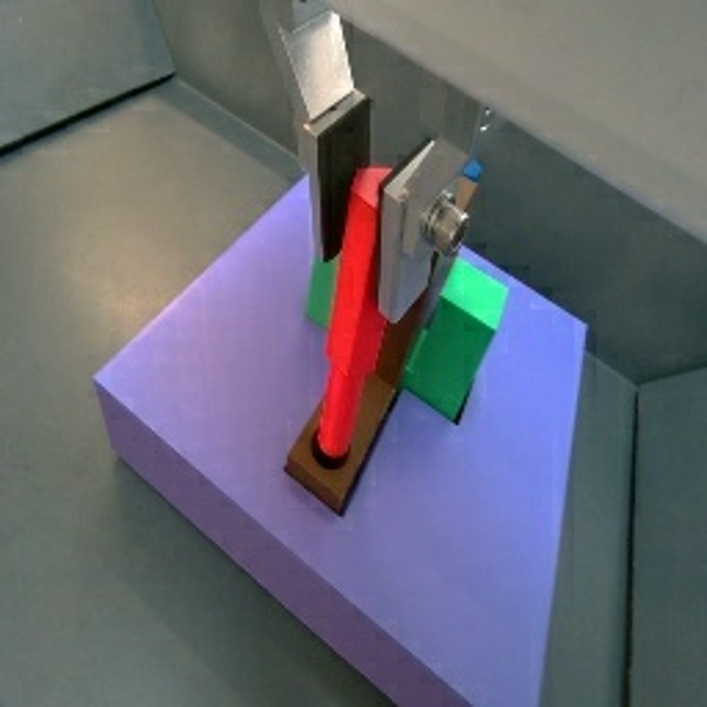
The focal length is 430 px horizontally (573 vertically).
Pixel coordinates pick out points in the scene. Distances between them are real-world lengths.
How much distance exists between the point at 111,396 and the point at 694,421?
390 millimetres

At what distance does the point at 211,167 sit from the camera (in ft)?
1.363

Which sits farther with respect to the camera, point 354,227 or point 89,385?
point 89,385

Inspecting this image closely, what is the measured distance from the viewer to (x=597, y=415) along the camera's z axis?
1.158 ft

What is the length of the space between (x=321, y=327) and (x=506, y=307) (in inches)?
5.51

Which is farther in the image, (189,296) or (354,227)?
(189,296)

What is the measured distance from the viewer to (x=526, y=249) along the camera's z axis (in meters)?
0.391

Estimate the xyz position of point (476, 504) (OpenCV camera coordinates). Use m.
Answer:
(0.067, 0.058, 0.220)

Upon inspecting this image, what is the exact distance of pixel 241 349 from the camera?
24.0 cm

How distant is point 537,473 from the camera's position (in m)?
0.238

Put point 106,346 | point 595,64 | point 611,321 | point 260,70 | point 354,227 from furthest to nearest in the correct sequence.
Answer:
point 260,70, point 611,321, point 106,346, point 354,227, point 595,64

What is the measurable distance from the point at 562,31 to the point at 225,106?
0.484m

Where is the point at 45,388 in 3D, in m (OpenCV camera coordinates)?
(-0.184, 0.016, 0.262)

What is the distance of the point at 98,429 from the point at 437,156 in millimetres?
238

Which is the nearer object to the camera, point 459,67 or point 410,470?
point 459,67

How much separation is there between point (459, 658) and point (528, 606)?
0.137 ft

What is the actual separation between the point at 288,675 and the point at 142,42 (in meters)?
0.485

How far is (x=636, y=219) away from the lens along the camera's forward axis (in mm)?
343

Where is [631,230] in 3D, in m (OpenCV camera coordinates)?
(0.232, -0.075, 0.347)

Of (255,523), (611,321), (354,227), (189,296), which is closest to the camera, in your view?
(354,227)

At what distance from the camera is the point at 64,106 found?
1.300 ft

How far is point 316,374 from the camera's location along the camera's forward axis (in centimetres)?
24.1

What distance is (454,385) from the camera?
233 mm
